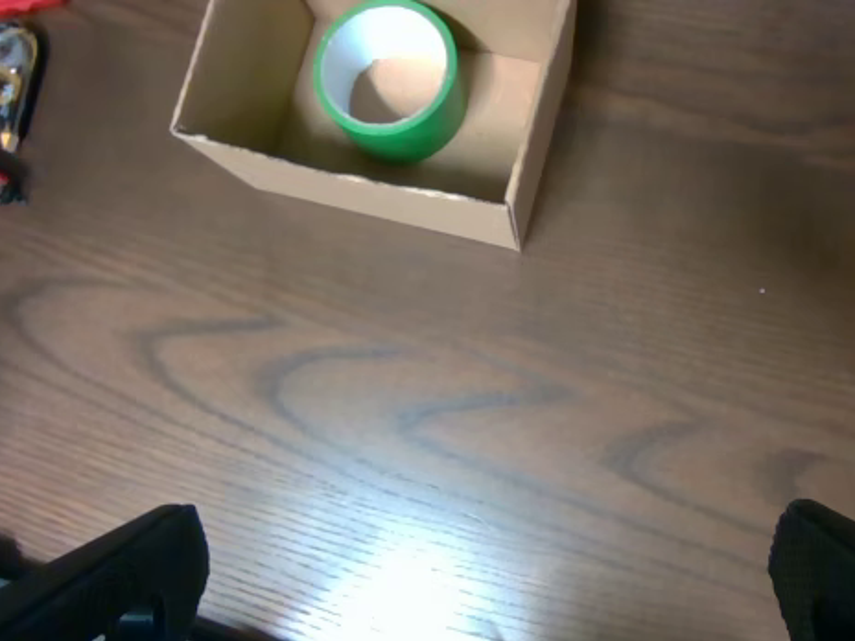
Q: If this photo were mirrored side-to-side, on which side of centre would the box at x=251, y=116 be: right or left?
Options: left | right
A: right
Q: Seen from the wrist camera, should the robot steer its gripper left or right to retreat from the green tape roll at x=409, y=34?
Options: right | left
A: right
